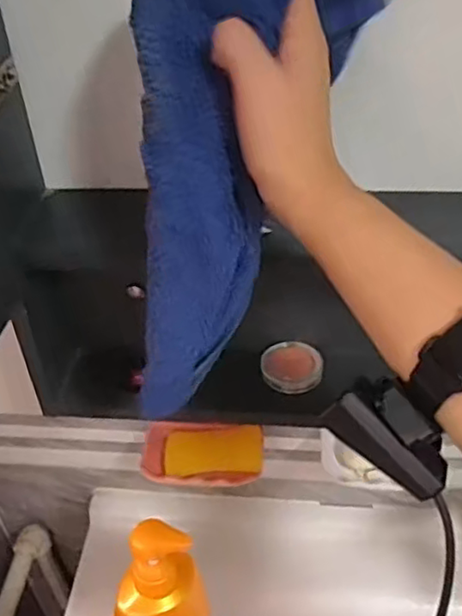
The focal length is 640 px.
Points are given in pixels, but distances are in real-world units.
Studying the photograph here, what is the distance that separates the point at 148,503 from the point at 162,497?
19 millimetres

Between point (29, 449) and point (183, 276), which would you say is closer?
point (183, 276)

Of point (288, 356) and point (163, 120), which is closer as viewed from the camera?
point (163, 120)

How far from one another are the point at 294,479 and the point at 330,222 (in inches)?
20.13

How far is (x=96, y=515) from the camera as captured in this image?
791 mm

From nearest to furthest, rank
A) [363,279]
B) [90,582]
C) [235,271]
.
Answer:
[363,279]
[235,271]
[90,582]

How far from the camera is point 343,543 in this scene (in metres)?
0.769

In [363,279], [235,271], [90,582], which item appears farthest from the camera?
[90,582]

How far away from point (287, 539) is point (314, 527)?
0.037 meters

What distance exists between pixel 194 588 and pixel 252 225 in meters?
0.346

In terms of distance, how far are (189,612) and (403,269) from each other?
15.23 inches

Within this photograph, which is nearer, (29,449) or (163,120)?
(163,120)

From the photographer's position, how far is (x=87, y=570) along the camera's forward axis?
0.740 metres

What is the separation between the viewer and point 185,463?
676 mm

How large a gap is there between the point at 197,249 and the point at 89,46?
0.226 metres

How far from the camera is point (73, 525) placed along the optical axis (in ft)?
2.940

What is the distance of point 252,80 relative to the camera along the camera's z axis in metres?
0.326

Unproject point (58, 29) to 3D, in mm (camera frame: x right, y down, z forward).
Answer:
(-125, -201, 481)

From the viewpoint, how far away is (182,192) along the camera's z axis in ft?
1.139

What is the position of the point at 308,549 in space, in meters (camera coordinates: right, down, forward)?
(0.096, 0.298, 0.769)

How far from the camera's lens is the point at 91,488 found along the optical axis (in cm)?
80.1

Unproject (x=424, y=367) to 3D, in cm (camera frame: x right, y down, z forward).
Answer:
(9.3, 2.9, 30.7)

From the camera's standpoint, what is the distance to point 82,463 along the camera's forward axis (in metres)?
0.763
